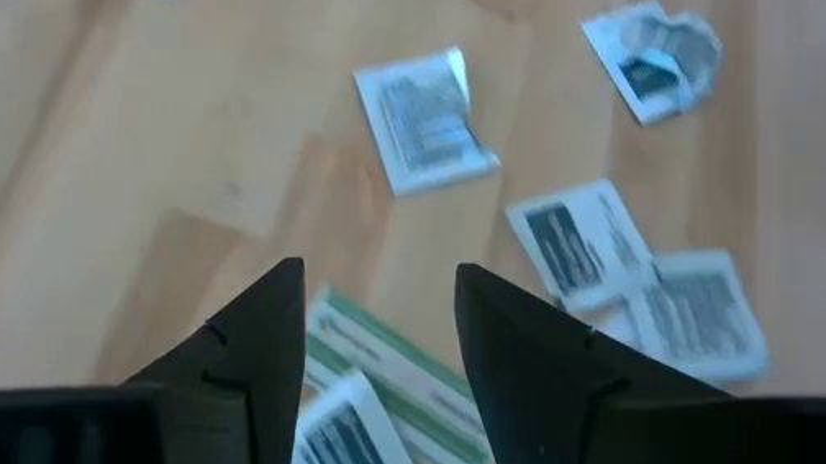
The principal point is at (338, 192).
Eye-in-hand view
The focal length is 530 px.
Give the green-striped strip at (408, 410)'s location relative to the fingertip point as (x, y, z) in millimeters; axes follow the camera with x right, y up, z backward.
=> 16, -62, -87
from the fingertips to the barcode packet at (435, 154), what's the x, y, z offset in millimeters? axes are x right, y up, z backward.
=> 31, 35, -117
